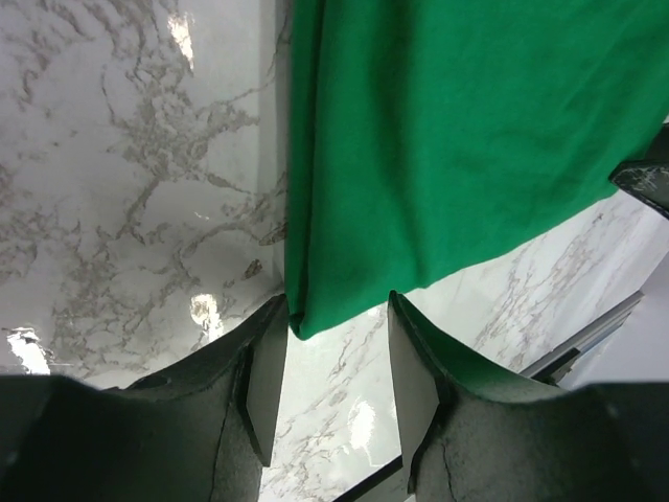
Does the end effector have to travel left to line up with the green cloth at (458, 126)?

no

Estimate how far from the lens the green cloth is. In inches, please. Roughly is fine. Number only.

6

